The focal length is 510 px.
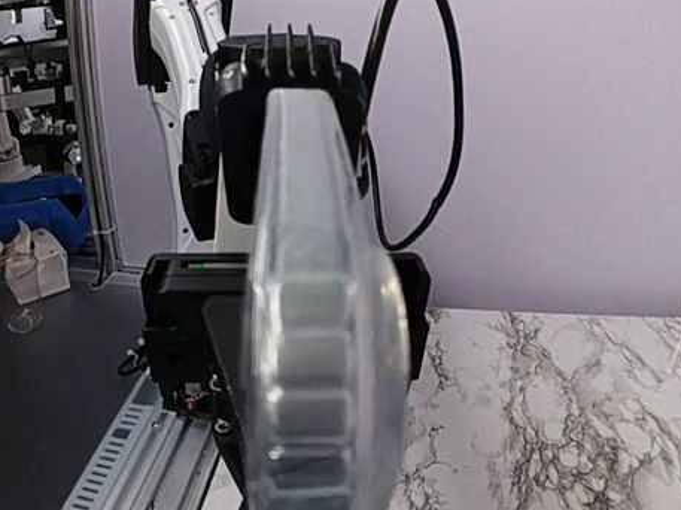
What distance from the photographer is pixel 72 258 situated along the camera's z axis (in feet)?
2.750

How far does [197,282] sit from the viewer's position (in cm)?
16.0

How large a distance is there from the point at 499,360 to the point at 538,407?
99 mm

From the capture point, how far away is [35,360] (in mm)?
584

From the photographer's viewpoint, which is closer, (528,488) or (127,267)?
(528,488)

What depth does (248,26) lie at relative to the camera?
0.639m

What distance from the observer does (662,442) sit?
1.623ft

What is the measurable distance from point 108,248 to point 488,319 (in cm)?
61.0

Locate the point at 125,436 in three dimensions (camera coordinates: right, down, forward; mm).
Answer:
(-226, 196, 493)

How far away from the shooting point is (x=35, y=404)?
0.513m

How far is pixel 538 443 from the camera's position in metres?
0.508

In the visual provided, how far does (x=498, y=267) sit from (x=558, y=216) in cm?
12.1

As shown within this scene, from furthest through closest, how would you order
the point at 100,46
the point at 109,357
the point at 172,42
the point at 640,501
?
the point at 100,46 > the point at 109,357 > the point at 640,501 > the point at 172,42

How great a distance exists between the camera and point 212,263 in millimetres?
172

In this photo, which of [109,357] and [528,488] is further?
[109,357]

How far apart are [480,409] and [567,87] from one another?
44.6 cm

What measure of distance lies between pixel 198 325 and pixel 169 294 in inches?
0.56

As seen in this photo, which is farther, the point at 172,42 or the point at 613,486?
the point at 613,486

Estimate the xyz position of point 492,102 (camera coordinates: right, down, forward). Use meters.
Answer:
(0.212, -0.208, 0.667)

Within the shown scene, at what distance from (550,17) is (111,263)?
0.773m

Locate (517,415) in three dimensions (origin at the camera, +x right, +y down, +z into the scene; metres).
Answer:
(0.206, 0.183, 0.551)

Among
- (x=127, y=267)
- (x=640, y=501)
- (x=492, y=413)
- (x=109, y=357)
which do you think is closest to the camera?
(x=640, y=501)

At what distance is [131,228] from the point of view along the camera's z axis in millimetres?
785
